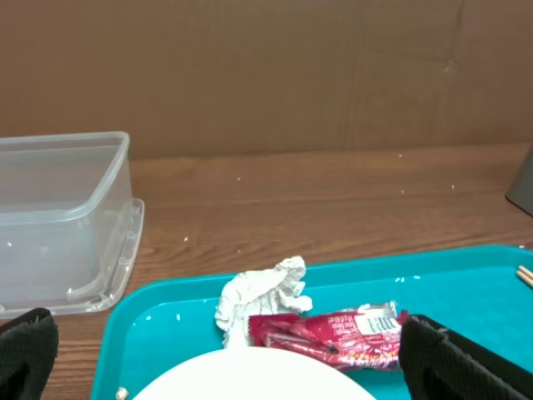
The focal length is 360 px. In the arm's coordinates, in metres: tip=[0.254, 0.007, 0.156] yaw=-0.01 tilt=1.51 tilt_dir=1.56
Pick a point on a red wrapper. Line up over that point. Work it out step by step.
Red wrapper: pixel (348, 338)
Spot straight below the gripper: below the picture
Offset right in the picture ≈ 0.087 m
Offset up in the picture ≈ 0.120 m
Picture right, in the arm's axes = (cos(yaw), sin(yaw)) = (cos(-0.01), sin(-0.01)) = (1.000, -0.010)
Picture up, in the arm's axes = (-sin(yaw), cos(yaw)) = (0.010, 1.000)
Move = offset right × picture right + offset up × picture up = 0.087 × (1.000, -0.010) + 0.120 × (0.010, 1.000) = (0.088, 0.119) m
Goal = tip + move = (0.254, 0.007) + (0.088, 0.119) = (0.342, 0.126) m
Distance to move = √(0.088² + 0.119²) = 0.148 m
Lined up to begin with (within 0.02 m)? 0.148 ≥ 0.02, so no
